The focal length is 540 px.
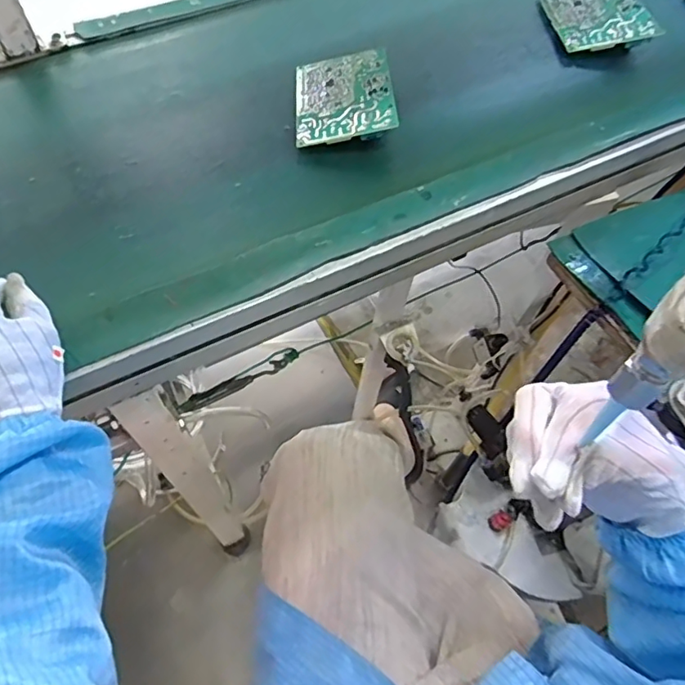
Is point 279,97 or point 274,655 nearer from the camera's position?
point 274,655

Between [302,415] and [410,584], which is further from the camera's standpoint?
[302,415]

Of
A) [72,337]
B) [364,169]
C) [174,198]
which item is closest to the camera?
[72,337]

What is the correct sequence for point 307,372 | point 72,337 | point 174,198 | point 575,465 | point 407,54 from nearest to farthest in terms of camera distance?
point 575,465, point 72,337, point 174,198, point 407,54, point 307,372

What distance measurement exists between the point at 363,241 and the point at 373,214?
3.4cm

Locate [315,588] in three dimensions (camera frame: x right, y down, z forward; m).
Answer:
(-0.026, 0.220, 0.515)

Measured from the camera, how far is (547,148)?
1.684 ft

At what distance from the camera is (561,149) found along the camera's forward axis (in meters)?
0.52

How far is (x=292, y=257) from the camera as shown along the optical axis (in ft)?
1.45

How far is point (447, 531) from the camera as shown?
2.231ft

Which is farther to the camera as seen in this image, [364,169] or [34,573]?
[364,169]

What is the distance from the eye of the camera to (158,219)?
1.532 feet

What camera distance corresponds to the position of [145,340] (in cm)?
40.3

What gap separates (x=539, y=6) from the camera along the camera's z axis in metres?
0.64

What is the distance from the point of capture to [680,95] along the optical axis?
1.895ft

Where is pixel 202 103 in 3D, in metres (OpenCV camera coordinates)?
(-0.157, -0.267, 0.562)

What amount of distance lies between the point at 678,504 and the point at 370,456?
35.2 cm

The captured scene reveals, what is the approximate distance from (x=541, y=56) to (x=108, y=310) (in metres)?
0.55

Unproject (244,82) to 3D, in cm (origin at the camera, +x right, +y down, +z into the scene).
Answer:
(-11.3, -29.8, 57.7)

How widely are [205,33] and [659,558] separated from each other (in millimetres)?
685

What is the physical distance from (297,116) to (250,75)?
0.11 m

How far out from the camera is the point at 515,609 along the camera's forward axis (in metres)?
0.57

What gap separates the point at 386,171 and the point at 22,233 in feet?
1.15
